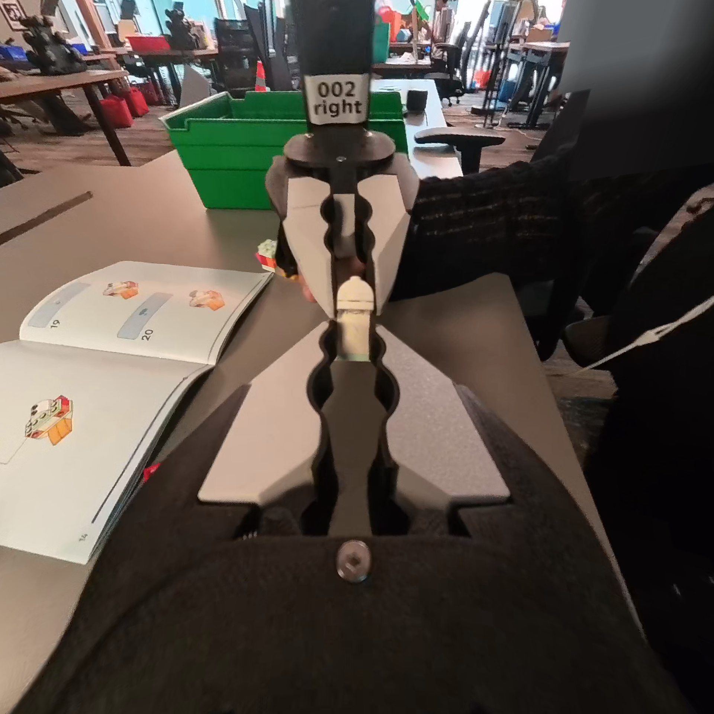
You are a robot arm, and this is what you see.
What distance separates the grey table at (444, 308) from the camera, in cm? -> 26.9 centimeters
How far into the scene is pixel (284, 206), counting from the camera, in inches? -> 6.5 inches
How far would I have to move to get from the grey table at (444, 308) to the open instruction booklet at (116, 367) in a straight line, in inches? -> 10.3 inches
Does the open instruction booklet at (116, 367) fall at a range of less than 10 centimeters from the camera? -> no
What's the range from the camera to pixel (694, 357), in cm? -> 16.9 centimeters
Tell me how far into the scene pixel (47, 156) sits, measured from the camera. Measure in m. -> 3.221 meters
